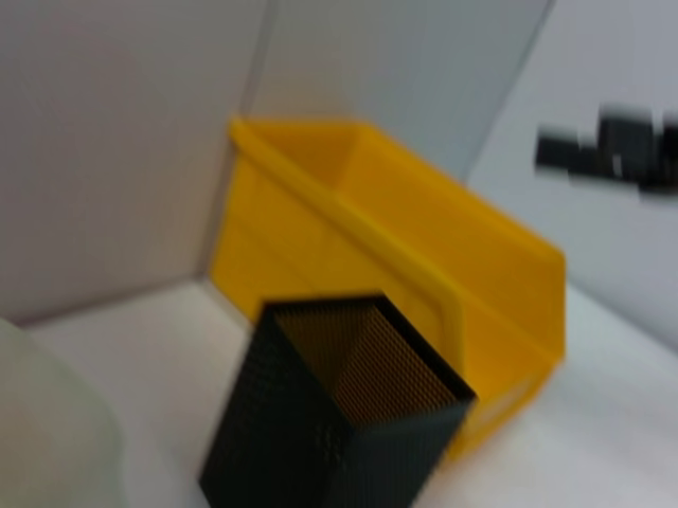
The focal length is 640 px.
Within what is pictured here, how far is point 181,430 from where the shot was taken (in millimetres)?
347

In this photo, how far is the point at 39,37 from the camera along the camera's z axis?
0.279 m

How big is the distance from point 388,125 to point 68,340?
0.306 m

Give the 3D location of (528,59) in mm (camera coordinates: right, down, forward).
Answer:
(209, -211, 695)

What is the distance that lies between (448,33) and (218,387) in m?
0.343

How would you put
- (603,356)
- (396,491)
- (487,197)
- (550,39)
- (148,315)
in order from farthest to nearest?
(487,197)
(550,39)
(603,356)
(148,315)
(396,491)

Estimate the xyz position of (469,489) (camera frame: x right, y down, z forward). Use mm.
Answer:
(83, 139, 389)

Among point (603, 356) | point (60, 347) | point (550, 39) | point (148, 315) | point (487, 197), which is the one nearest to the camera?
point (60, 347)

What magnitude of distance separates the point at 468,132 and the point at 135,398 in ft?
1.517

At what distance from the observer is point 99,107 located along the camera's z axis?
0.321 meters

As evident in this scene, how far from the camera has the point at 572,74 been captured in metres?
0.680

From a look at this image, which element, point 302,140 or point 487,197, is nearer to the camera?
point 302,140

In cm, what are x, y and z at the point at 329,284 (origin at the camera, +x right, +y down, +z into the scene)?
(-0.1, 1.6, 38.5)

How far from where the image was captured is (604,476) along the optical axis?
1.474 feet

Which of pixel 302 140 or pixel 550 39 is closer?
pixel 302 140

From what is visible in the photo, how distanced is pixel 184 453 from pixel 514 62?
52.2 cm

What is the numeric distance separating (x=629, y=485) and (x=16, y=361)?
399 millimetres

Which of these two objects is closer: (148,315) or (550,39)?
(148,315)

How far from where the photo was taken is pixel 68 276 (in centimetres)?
36.9

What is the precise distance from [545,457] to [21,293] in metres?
0.346

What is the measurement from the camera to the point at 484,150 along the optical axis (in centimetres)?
74.6

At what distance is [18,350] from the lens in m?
0.283

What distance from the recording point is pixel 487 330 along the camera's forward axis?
0.458 meters
